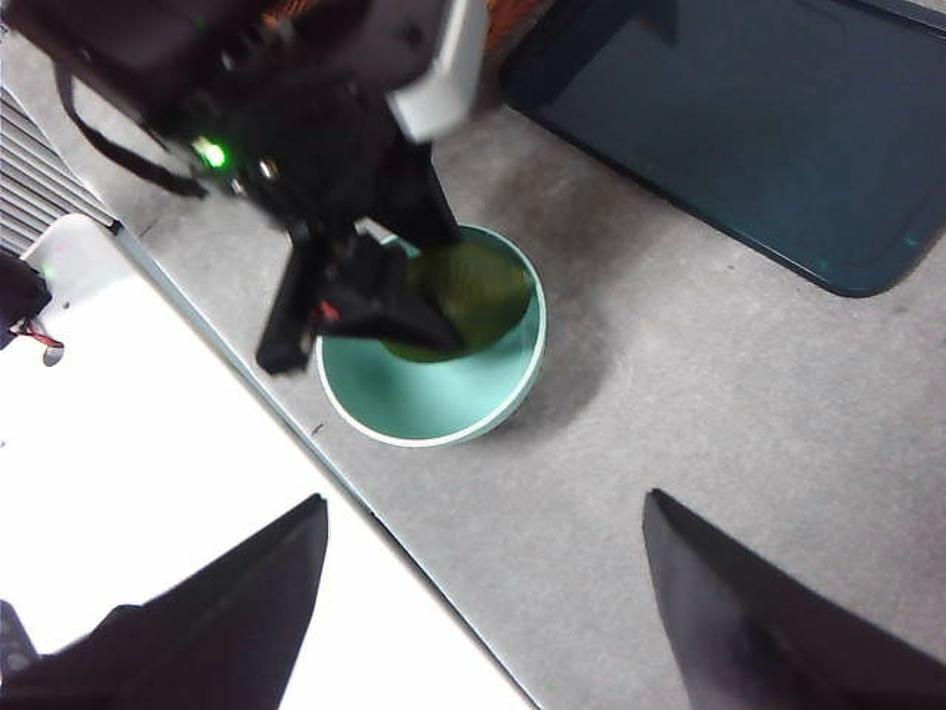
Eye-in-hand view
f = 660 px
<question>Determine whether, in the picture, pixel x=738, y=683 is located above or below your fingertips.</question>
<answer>In the picture, pixel x=738, y=683 is below the fingertips.</answer>
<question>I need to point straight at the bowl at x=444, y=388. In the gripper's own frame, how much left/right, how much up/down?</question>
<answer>Aligning the claw with the bowl at x=444, y=388 in the tool frame takes 2.3 cm to the left and 7.9 cm down.</answer>
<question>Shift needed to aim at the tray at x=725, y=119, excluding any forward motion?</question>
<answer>About 13.6 cm to the right and 5.8 cm up.</answer>
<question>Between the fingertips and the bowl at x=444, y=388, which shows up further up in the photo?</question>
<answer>The bowl at x=444, y=388 is further up in the photo.</answer>
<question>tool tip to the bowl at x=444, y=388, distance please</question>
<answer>The bowl is 24.7 cm away.</answer>
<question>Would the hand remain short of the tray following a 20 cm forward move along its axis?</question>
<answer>yes</answer>
